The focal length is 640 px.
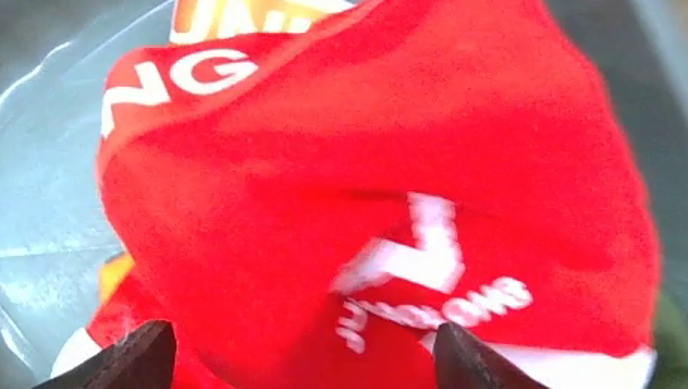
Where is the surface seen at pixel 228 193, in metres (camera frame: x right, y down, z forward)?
(-0.025, 0.000, 0.138)

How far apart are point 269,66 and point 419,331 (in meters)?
0.072

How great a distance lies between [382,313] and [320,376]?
0.068 feet

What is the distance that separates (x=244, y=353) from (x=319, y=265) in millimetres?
25

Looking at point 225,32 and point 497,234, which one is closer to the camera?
point 497,234

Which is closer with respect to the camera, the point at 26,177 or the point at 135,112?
the point at 135,112

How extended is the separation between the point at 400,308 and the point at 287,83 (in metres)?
0.058

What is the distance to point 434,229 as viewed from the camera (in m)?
0.143

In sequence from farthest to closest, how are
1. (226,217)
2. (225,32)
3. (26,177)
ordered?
(26,177), (225,32), (226,217)

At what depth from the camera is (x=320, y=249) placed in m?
0.140

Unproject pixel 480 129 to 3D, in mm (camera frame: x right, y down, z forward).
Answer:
(29, -13, 137)

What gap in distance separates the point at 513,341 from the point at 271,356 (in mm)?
56

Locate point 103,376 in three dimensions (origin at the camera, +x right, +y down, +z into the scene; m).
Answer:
(-0.040, 0.031, 0.105)

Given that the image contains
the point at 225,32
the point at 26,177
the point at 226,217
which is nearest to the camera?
the point at 226,217

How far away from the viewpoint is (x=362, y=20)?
0.154 metres

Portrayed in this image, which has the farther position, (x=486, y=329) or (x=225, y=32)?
(x=225, y=32)

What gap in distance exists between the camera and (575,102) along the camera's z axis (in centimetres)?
14.0

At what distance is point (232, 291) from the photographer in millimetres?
137

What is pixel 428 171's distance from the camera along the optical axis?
13.8 centimetres

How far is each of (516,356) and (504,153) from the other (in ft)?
0.158

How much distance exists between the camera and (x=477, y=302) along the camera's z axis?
0.146 metres

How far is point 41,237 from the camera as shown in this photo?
0.220m

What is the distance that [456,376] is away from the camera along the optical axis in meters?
0.124
